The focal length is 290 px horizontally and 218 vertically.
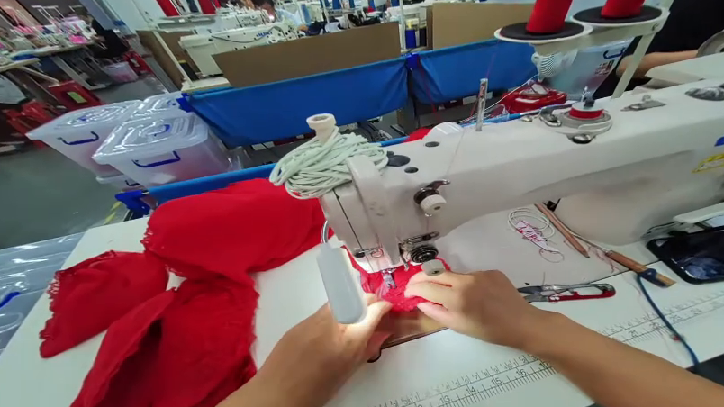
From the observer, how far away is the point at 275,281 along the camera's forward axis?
1.239 feet

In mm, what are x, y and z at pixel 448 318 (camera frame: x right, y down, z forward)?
(81, 144, 246)

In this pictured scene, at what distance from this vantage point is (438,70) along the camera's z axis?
5.436ft

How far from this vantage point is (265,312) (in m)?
0.346

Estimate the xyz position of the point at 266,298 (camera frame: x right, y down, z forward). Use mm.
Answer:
(-120, 161, 362)

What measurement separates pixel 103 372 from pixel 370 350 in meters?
0.241

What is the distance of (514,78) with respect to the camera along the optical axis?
2047mm

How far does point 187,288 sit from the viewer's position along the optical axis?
0.350 m

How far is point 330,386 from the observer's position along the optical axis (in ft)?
0.656

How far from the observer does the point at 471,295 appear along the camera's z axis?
0.726ft

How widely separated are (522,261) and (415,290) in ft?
0.538

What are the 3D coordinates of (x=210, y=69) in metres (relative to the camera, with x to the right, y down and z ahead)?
(-0.781, -0.921, 1.764)

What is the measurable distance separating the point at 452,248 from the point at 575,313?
0.559 feet

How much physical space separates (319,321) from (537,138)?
9.75 inches

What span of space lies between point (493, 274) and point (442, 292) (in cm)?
5.9

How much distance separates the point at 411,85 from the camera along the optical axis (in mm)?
1726

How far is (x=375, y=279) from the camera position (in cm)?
33.5

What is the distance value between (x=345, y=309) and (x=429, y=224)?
0.106 m
